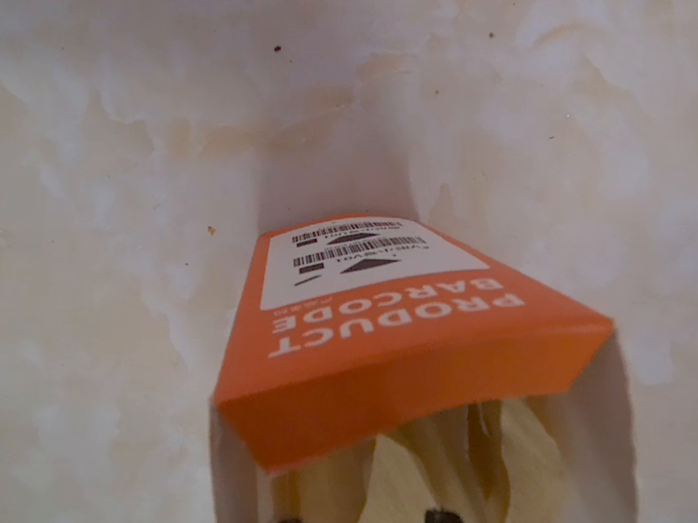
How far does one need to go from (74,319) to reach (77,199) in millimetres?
36

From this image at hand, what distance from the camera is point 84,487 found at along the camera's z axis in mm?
200

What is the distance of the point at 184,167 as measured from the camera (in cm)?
18.3

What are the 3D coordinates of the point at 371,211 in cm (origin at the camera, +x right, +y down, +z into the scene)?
(0.7, -1.6, 18.7)

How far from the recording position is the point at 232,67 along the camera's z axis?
178 mm

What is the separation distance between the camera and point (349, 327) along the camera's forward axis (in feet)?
0.28

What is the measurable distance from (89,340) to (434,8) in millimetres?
146

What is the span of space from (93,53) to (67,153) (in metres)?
0.03

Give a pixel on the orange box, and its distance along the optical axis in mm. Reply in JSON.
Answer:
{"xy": [403, 377], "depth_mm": 77}

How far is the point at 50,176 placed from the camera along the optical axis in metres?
0.18

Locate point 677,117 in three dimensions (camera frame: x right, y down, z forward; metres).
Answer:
(0.106, -0.044, 0.185)

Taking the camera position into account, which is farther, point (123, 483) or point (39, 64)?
point (123, 483)

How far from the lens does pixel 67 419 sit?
196 millimetres

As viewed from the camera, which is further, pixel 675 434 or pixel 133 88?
pixel 675 434

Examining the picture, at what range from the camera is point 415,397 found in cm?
7.8

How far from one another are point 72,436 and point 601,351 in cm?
17.3

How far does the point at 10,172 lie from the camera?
18.1cm

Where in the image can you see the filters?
(513,486)
